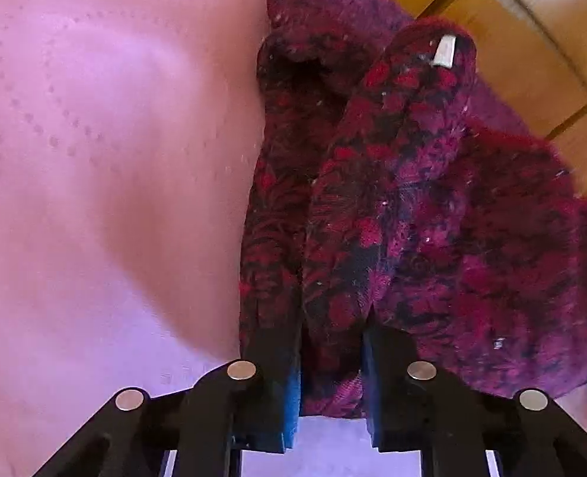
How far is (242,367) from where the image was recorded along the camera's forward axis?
3.22 inches

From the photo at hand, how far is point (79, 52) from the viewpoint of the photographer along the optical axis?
165 millimetres

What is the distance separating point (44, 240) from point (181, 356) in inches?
2.85

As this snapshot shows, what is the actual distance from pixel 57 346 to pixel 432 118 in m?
0.161

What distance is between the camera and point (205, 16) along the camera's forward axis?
0.771 ft

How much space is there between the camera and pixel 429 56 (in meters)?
0.121

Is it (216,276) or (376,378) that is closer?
(376,378)

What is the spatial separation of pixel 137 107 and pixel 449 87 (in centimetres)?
15.1

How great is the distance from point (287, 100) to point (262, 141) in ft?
0.090

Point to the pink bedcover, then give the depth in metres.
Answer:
(34,147), 0.134 metres

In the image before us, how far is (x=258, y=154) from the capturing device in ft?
0.655

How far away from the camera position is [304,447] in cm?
13.8

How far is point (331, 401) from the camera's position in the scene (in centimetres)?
11.0

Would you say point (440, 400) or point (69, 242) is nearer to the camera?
point (440, 400)

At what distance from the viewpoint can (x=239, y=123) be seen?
0.203 m

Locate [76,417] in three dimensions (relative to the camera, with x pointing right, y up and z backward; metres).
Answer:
(-0.079, -0.065, -0.103)

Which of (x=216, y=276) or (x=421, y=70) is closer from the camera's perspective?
(x=421, y=70)

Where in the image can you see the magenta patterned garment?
[421, 206]

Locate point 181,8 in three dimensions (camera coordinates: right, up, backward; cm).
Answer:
(-8.9, 16.8, -22.5)
